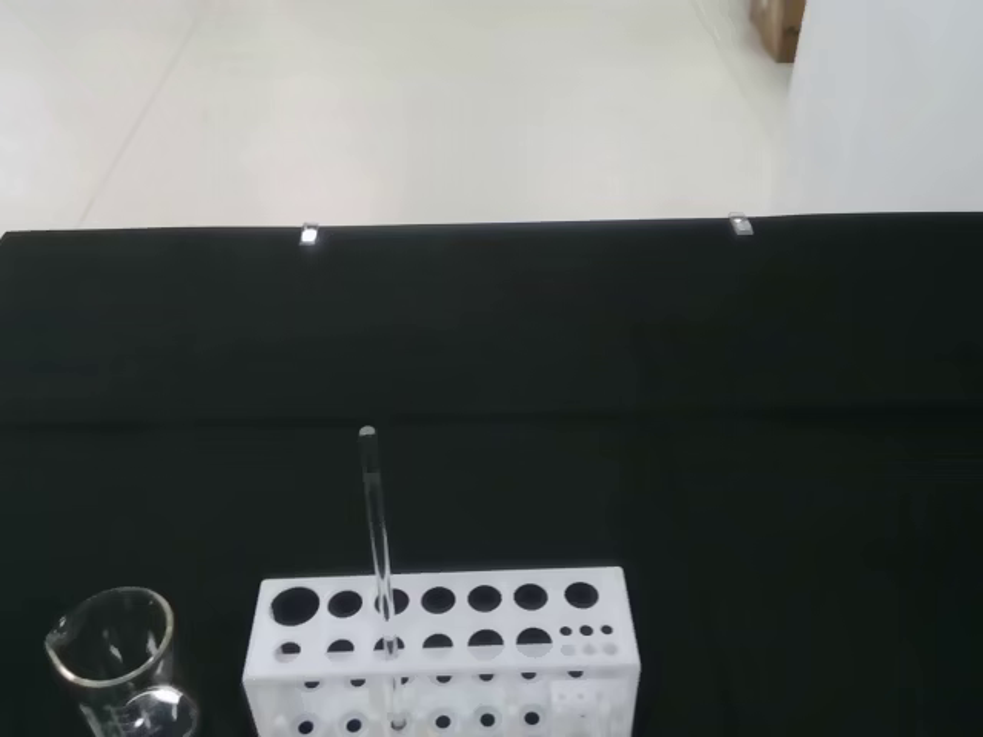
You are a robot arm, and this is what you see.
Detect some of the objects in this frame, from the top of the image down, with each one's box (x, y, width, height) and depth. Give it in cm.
1. white test tube rack: [243, 568, 397, 169]; 54.7 cm
2. glass beaker: [45, 587, 153, 150]; 58.1 cm

